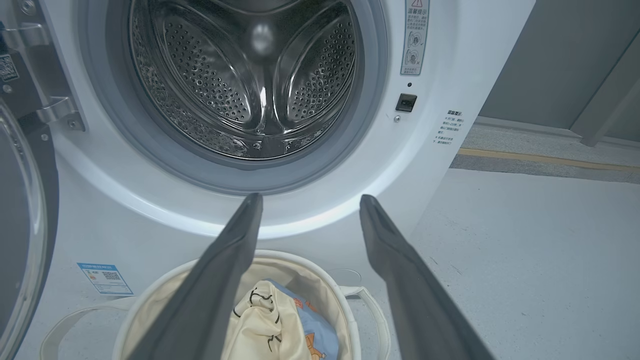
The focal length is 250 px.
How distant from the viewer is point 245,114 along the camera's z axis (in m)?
0.679

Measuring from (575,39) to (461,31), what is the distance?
1.725m

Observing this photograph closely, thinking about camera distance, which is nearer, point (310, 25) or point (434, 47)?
point (434, 47)

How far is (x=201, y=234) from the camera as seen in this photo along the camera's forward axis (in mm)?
393

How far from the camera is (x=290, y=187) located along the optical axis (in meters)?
0.381

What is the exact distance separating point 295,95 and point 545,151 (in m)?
1.532

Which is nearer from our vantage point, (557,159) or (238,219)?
(238,219)

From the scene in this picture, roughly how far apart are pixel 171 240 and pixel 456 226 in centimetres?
89.4

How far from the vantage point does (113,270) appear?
1.411 ft

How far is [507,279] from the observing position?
0.719 metres

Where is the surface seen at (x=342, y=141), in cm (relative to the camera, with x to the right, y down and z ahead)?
(3.3, -4.6, 34.3)

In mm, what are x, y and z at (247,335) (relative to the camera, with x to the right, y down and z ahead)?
(-90, 202, 299)

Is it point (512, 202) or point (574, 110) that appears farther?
point (574, 110)

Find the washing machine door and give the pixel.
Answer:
(20,224)

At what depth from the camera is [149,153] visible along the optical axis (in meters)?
0.321

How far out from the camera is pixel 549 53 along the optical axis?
1.284m

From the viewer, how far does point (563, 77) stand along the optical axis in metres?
1.391

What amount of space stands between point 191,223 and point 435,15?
43.9 centimetres
